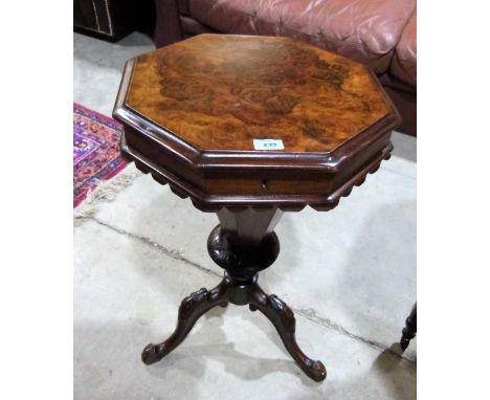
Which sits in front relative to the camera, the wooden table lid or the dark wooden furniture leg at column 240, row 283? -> The wooden table lid
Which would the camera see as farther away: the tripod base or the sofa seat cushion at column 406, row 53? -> The sofa seat cushion
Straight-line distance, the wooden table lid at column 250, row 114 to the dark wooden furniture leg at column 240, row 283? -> 0.35 m
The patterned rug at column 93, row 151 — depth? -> 1.83 m
